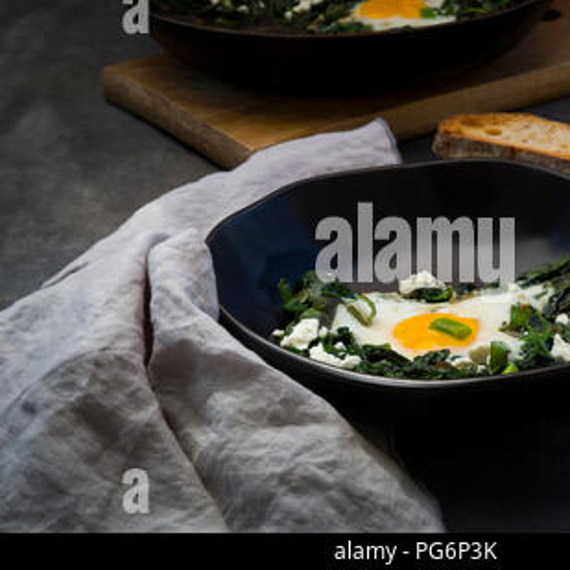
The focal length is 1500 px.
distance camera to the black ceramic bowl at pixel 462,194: 67.9 centimetres
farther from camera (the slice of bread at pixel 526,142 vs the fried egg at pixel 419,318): the slice of bread
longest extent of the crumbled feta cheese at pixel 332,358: 2.0 centimetres
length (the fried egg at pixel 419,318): 8.4 centimetres
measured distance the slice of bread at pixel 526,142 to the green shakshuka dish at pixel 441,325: 22.3 centimetres
